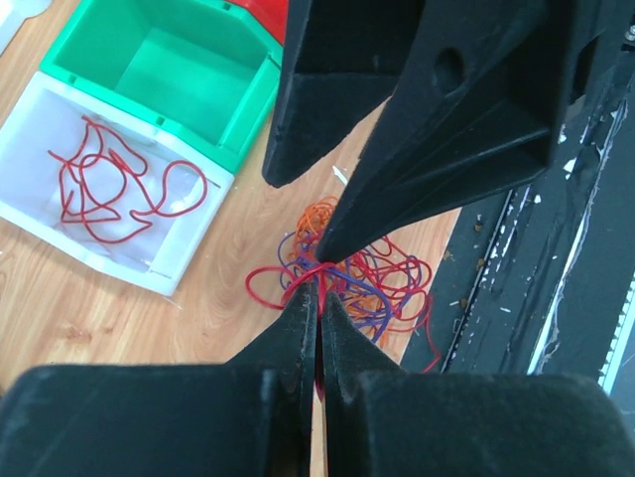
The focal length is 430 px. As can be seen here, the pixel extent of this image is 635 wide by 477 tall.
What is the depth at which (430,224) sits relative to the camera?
389mm

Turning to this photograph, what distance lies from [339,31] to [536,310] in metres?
0.325

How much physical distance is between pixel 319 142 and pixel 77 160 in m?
0.358

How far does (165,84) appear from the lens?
1.425 feet

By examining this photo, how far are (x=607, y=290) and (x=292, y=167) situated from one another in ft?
1.102

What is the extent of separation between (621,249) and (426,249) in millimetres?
168

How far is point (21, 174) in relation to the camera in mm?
378

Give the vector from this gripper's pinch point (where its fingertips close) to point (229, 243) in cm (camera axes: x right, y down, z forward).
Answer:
(-8.3, -1.5, 25.3)

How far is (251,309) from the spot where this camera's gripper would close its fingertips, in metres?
0.252

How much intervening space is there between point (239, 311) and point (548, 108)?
1.071 ft

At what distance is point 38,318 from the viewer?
0.406m

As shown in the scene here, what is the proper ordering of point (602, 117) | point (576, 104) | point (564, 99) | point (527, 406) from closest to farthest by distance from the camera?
1. point (527, 406)
2. point (564, 99)
3. point (576, 104)
4. point (602, 117)

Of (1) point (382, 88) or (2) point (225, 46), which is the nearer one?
(1) point (382, 88)

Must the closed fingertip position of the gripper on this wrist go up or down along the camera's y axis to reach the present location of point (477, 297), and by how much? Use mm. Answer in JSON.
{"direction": "down", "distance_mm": 32}

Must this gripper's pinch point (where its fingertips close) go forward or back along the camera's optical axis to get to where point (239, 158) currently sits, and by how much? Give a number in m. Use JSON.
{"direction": "forward", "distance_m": 0.232}

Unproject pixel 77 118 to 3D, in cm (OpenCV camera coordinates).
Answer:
(-22.7, -11.3, 40.5)

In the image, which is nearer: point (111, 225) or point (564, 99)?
point (564, 99)

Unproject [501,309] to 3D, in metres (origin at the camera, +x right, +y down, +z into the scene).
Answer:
(0.161, 0.062, 0.371)

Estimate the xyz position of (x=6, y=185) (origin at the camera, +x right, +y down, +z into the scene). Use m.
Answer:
(-0.269, -0.046, 0.369)

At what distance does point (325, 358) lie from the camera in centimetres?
8.6

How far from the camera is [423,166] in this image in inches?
4.81

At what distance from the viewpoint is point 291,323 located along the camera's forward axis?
10.6cm

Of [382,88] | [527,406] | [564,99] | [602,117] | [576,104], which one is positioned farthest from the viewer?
[602,117]

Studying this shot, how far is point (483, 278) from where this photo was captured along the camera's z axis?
37.9 centimetres

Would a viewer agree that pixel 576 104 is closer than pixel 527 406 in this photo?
No

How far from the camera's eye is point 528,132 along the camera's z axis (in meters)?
0.116

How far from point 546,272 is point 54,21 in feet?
1.836
